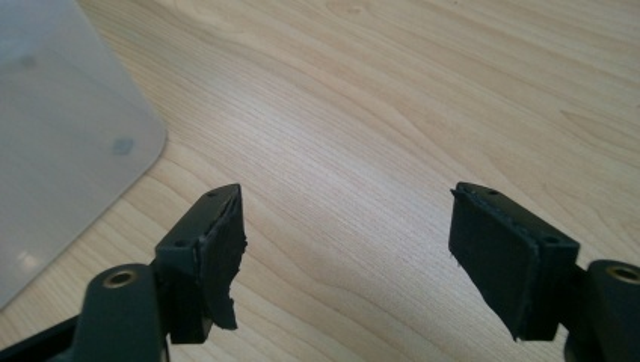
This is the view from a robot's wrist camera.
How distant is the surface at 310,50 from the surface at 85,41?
The distance is about 16.9 cm.
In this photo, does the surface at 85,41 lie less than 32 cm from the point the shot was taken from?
yes
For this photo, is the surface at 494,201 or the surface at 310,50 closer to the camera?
Going with the surface at 494,201.
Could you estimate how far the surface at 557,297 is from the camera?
It's roughly 6.8 cm from the lens.
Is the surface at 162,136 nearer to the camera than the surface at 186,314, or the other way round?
The surface at 186,314 sits closer.
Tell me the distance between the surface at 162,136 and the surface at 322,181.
About 10.3 cm, straight-line.
